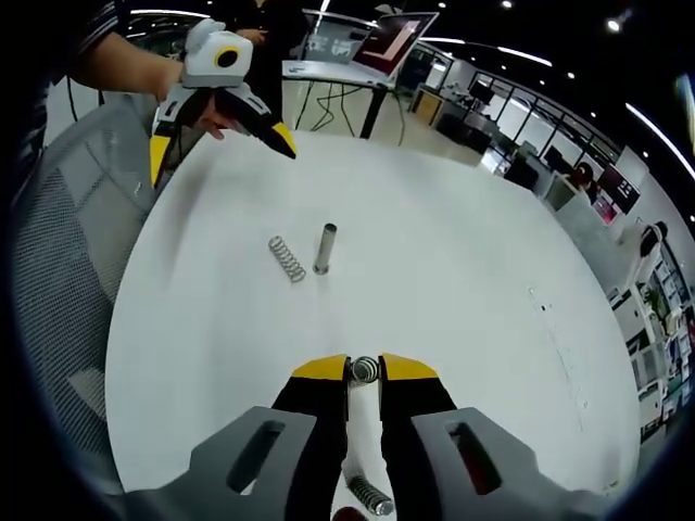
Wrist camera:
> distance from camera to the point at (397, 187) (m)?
The point at (397, 187) sits about 0.392 meters away.
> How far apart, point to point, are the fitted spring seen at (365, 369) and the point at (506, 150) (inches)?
roughly 207.1 inches
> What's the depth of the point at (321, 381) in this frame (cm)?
8.1 centimeters or so.
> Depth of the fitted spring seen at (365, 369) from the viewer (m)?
The camera is 0.119 meters from the fitted spring seen at (365, 369).
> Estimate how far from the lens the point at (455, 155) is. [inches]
Its depth is about 129.3 inches.
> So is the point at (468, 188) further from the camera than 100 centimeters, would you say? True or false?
false
